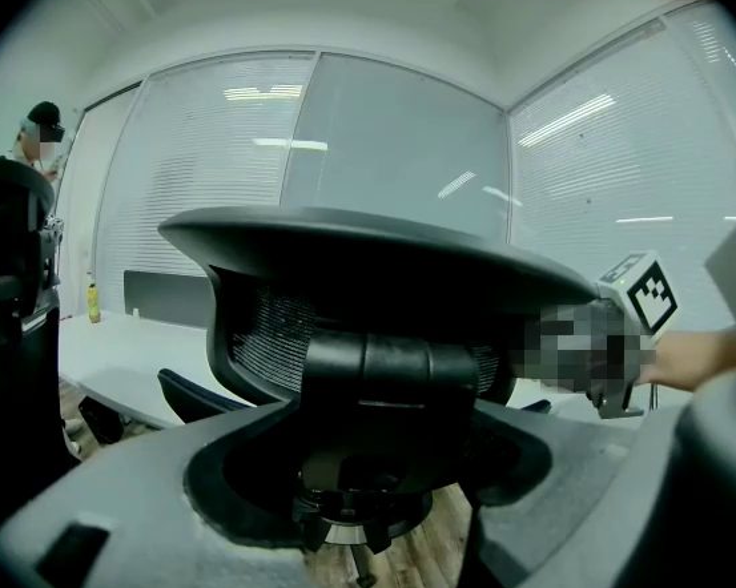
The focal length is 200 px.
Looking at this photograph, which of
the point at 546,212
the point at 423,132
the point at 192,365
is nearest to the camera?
the point at 192,365

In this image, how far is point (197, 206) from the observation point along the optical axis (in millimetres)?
757

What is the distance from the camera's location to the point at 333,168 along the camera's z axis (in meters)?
0.857

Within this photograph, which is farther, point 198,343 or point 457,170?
point 457,170

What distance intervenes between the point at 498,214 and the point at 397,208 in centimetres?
63.6

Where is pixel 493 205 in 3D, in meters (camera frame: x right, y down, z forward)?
(0.723, -0.526, 1.009)

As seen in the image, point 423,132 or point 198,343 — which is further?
point 423,132

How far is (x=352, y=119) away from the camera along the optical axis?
83.7 centimetres

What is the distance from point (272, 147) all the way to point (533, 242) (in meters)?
1.385

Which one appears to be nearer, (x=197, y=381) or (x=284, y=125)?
(x=197, y=381)

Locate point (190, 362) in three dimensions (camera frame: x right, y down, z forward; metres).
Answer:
(-0.590, 0.220, 0.522)

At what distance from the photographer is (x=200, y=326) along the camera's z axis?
79.0cm

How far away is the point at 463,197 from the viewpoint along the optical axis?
974 mm

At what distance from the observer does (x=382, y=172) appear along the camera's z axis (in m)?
0.894

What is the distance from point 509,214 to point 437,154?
0.552m

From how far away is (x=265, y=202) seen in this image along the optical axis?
816 millimetres

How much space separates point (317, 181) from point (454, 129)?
84.5 cm

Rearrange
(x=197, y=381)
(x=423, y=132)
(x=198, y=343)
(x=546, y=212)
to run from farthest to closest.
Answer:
(x=423, y=132)
(x=546, y=212)
(x=198, y=343)
(x=197, y=381)

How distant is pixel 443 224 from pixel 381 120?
2.091 ft

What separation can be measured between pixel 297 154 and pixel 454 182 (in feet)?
2.638

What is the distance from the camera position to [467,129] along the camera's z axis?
0.936 m

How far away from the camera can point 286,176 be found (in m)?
0.825

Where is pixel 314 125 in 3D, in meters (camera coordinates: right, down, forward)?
(-0.263, -0.826, 0.813)
